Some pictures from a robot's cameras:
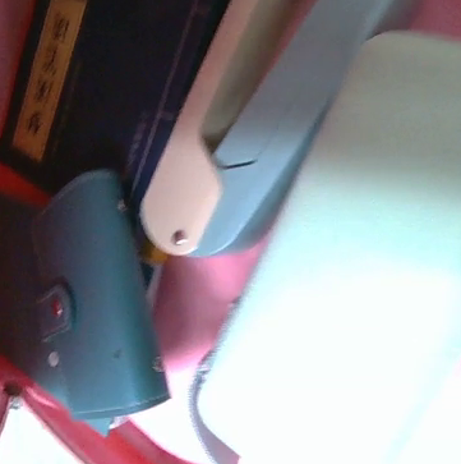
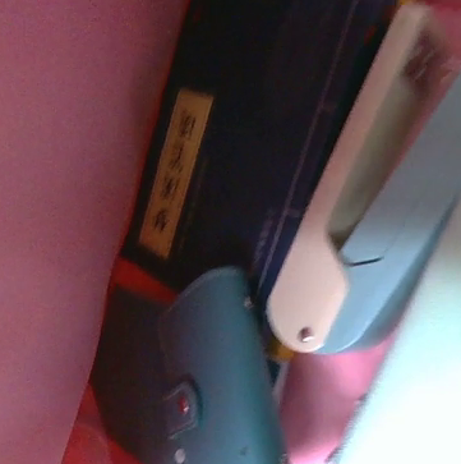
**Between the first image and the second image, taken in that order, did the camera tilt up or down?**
up

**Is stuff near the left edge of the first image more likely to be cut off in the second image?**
no

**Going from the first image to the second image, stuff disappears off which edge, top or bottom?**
bottom

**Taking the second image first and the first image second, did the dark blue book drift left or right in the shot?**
left

